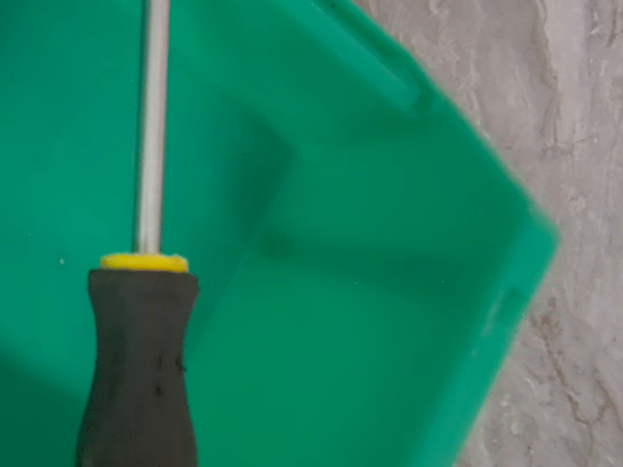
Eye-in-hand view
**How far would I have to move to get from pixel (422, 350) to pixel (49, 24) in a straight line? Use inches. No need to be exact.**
4in

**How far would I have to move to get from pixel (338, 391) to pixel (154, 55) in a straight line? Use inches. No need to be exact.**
3in

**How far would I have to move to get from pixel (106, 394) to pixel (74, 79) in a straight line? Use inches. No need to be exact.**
4in

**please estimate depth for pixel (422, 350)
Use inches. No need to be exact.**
5in

